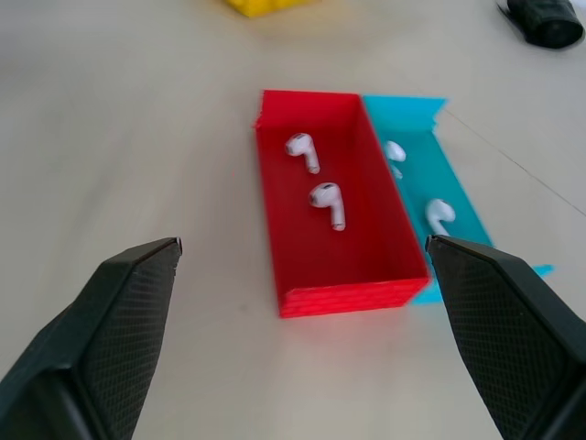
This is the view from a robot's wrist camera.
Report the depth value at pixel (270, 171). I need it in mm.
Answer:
Maybe 288mm.
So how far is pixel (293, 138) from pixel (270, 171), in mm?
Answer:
I'd say 36mm.
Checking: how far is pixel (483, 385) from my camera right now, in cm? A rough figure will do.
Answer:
Its depth is about 8cm.
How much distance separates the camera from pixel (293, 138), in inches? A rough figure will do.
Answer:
It's roughly 12in from the lens.
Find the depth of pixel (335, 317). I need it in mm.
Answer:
The camera is 228mm from pixel (335, 317).
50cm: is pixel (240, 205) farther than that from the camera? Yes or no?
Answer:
no
